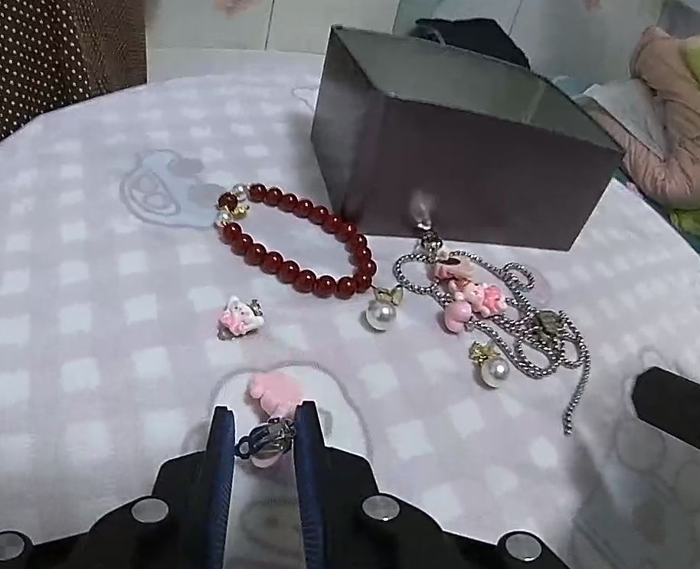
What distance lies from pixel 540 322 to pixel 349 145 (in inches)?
4.48

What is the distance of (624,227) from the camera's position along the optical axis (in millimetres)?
298

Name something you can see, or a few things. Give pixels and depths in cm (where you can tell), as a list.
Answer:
- small pink-white charm (240, 317): 15.4 cm
- pink charm clip (275, 396): 14.1 cm
- silver chain (531, 331)
- dark grey open box (455, 170): 19.3 cm
- red bead bracelet (302, 239)

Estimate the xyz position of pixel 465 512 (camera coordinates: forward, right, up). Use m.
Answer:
(0.131, 0.038, -0.069)

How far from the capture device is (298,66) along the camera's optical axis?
116.6 cm

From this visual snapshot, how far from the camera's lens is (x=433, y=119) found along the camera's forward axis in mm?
172

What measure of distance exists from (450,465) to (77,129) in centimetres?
24.5

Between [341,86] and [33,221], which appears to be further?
[341,86]

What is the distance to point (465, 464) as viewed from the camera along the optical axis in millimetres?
143

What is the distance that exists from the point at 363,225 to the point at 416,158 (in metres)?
0.039

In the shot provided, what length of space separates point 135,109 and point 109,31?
1.674 feet

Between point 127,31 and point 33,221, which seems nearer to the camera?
point 33,221

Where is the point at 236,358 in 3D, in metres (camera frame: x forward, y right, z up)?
(0.150, -0.037, -0.024)

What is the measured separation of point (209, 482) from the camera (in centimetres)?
8.5

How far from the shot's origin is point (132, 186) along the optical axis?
0.645 ft

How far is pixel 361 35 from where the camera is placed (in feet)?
0.741

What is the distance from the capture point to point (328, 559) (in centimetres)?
7.0

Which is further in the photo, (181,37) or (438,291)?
(181,37)
